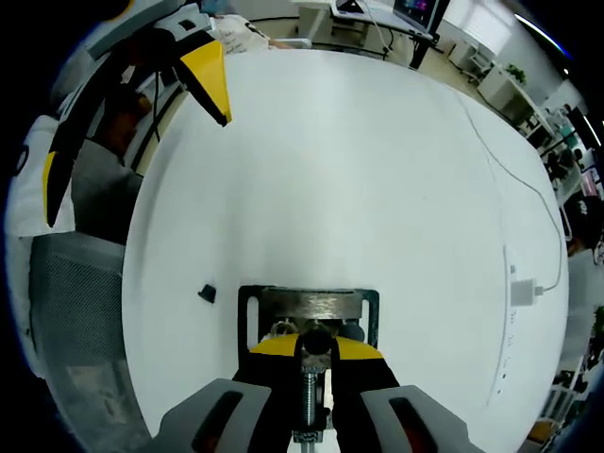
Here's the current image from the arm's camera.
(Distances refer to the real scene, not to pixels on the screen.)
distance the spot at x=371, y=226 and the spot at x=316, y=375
about 15.4 centimeters
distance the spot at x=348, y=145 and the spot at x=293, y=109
about 9.8 centimeters
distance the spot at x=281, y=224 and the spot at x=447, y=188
about 23.0 centimeters
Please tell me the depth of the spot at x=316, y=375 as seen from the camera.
about 13.7 centimeters
